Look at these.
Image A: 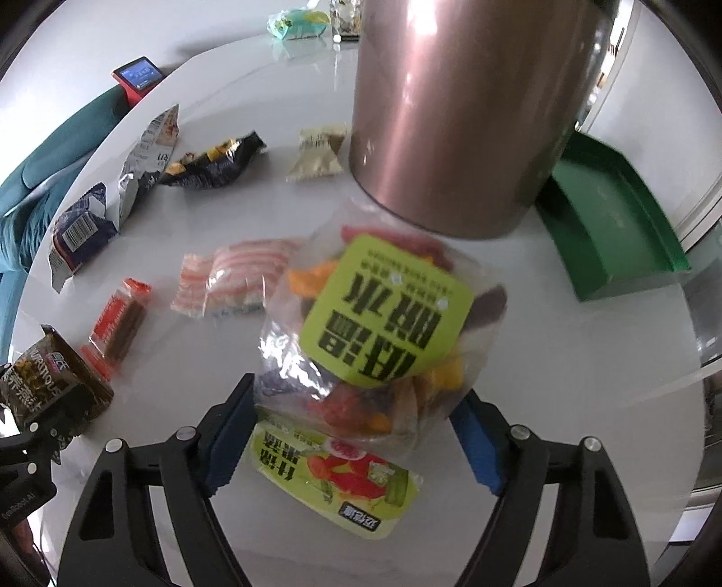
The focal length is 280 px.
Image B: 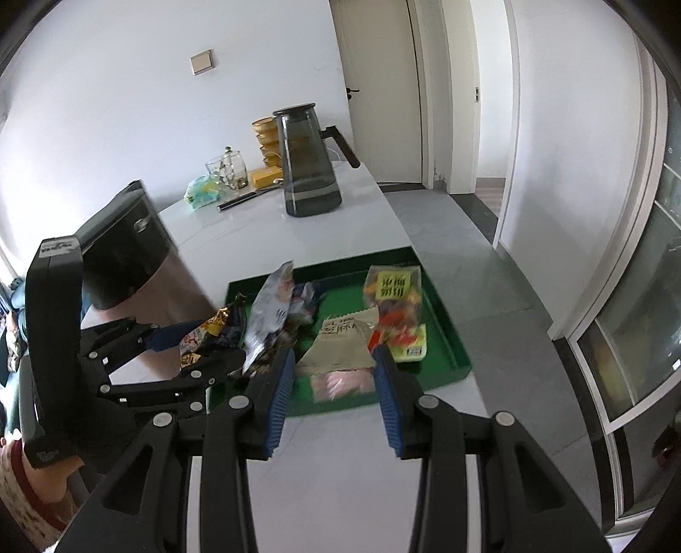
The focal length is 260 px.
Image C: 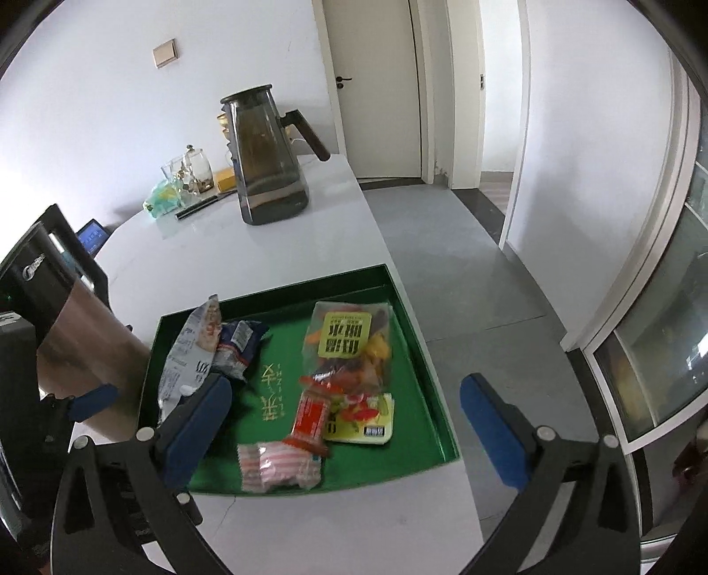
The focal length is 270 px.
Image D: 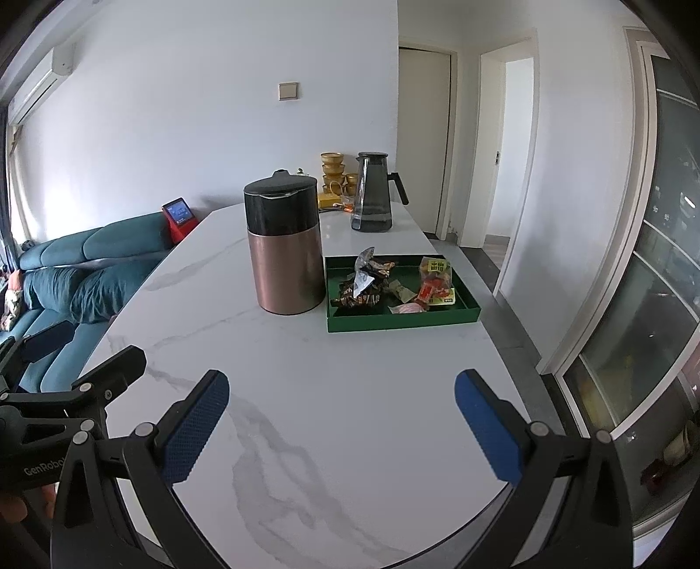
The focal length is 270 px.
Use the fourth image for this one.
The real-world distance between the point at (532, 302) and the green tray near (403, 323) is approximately 1.407m.
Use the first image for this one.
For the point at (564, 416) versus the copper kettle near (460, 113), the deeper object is the point at (564, 416).
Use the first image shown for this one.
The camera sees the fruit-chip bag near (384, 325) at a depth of 0.075m.
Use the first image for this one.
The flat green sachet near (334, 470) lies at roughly 0.087m from the camera.
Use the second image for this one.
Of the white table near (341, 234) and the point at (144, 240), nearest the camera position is the point at (144, 240).
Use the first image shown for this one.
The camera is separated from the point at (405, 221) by 0.167m.
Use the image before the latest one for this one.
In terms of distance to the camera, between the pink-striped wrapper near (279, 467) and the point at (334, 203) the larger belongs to the point at (334, 203).
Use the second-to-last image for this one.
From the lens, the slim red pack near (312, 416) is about 0.195m away.
